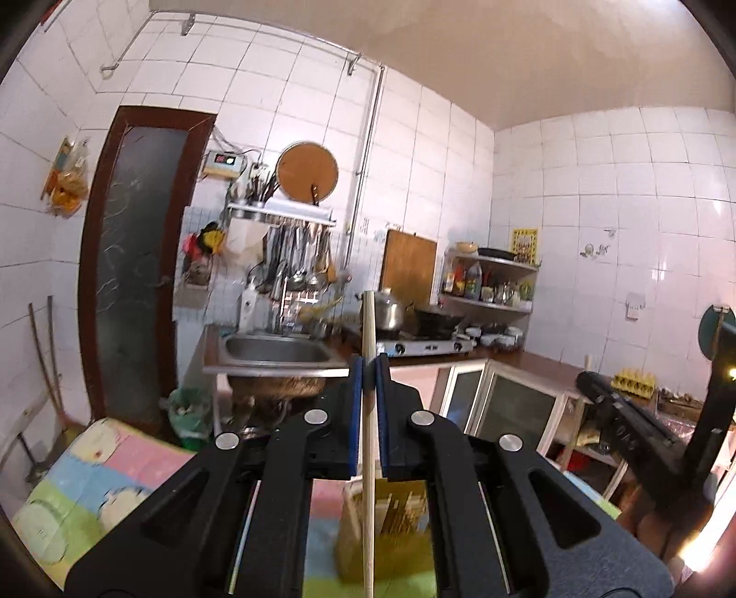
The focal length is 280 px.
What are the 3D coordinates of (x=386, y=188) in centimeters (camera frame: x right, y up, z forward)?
(12.1, 68.4, 177.6)

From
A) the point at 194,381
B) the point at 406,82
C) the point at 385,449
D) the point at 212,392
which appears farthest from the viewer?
the point at 406,82

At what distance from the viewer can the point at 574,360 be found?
1.573 meters

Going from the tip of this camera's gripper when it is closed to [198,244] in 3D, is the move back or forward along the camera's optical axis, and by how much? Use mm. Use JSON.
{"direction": "forward", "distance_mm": 981}

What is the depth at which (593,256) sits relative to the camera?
1509 mm

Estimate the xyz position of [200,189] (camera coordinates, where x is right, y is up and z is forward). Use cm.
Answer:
(-87.2, 53.7, 122.8)

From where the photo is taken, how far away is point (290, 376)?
107.9cm

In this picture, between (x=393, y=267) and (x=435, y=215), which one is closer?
(x=393, y=267)

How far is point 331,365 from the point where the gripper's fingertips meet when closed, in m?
1.042

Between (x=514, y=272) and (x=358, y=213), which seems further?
(x=514, y=272)

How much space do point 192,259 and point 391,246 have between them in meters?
1.204

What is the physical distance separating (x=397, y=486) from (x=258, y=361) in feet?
2.733

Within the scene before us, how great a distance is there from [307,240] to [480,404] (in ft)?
4.703

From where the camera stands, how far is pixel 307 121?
4.753ft

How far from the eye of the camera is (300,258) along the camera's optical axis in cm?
149.0

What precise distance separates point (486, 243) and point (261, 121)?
2040 mm

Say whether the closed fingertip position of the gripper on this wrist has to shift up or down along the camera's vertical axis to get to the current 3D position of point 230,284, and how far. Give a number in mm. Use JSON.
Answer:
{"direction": "up", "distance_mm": 79}

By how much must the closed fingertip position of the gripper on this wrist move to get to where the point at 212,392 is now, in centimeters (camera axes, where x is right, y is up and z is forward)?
(-56.9, -32.9, 75.5)

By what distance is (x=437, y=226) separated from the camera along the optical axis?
2.038 metres

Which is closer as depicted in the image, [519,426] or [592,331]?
[519,426]

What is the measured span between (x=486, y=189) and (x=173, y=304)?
2552 millimetres

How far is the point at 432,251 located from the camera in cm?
201.5

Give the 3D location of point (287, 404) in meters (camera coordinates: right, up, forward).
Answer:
(-0.422, -0.584, 1.365)

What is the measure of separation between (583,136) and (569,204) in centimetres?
61.3

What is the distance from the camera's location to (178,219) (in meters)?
1.199

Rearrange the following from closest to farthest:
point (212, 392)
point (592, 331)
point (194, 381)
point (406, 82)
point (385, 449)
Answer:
point (385, 449) → point (212, 392) → point (194, 381) → point (592, 331) → point (406, 82)

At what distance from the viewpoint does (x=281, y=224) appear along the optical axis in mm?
1413
